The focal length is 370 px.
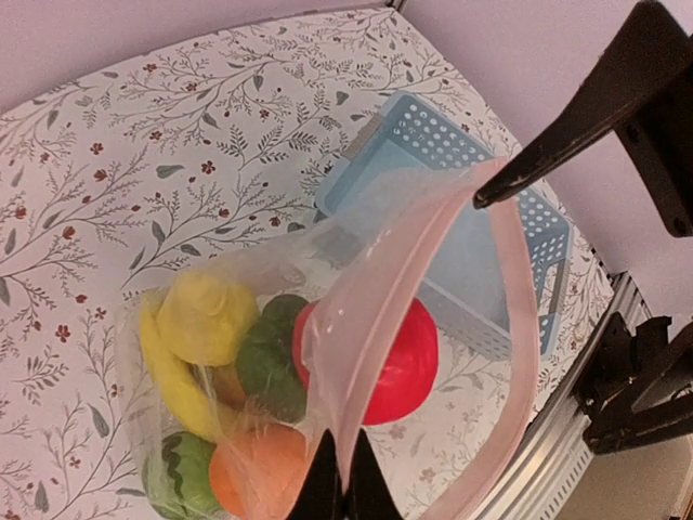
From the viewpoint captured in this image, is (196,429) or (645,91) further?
(196,429)

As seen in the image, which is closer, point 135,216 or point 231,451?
point 231,451

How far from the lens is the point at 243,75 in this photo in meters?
0.451

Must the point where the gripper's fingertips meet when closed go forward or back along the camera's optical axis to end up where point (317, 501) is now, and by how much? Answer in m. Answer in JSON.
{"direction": "back", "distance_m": 0.033}

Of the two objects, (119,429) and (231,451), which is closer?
(231,451)

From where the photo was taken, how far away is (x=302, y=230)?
392 mm

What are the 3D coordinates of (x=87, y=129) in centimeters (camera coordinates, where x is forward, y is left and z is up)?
(35.6, 31.0, 15.2)

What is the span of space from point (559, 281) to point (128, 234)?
0.484 metres

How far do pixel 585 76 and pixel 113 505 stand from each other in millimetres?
843

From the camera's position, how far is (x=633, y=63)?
0.063 m

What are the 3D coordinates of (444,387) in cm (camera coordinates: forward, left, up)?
(38.1, -11.2, -14.6)

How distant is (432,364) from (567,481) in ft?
1.418

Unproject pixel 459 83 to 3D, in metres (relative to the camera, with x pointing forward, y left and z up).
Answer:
(0.594, -0.209, 0.308)

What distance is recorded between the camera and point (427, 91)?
21.81 inches

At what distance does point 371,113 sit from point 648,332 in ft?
1.633

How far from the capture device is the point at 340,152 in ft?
1.479

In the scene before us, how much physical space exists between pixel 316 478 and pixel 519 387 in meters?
0.128

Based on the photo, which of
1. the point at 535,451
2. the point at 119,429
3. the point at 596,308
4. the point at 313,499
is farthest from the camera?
the point at 596,308

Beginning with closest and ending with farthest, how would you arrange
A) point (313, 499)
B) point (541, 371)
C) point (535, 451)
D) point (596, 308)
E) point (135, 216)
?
point (313, 499) → point (135, 216) → point (535, 451) → point (541, 371) → point (596, 308)

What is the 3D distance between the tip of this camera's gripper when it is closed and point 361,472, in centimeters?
2.5

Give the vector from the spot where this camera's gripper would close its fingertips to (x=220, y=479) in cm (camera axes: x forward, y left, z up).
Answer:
(11.5, 8.3, -9.9)

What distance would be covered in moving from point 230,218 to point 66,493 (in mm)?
331

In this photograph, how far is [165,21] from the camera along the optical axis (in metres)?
0.408

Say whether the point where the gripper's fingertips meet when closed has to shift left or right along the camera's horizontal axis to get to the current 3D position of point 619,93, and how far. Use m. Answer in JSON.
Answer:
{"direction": "right", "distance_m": 0.068}

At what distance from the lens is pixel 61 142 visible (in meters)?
0.339

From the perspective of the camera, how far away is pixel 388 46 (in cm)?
57.2

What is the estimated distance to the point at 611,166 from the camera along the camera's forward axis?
0.514 metres
